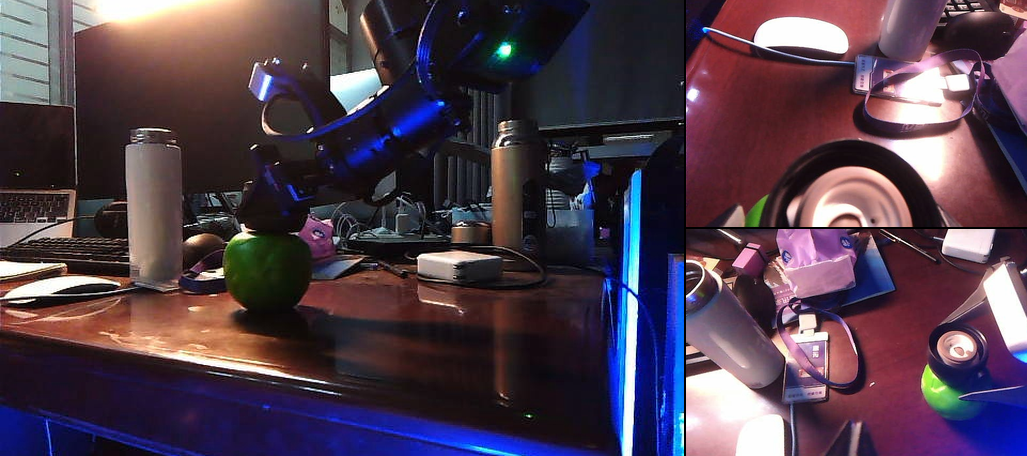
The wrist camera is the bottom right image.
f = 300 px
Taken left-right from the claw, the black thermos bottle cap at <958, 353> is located 8 centimeters to the right.
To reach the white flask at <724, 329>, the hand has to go left.
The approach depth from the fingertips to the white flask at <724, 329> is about 20 centimeters.
